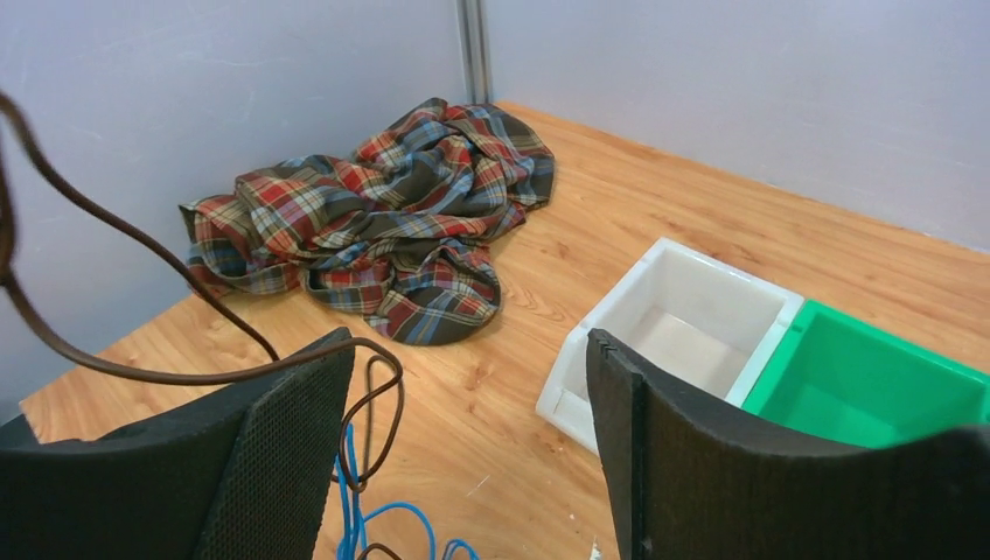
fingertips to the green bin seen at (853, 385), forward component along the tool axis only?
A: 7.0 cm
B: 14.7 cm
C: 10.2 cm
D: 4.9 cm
C
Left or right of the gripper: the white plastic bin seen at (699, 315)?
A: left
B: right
B
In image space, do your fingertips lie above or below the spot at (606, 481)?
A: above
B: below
A
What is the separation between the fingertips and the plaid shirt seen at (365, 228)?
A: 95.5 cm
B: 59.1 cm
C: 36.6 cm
C
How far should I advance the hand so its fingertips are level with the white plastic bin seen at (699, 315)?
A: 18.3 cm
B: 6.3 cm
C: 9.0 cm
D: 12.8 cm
A
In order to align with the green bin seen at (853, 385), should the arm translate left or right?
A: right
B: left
A
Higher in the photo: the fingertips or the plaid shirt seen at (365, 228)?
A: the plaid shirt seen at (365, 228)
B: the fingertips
A
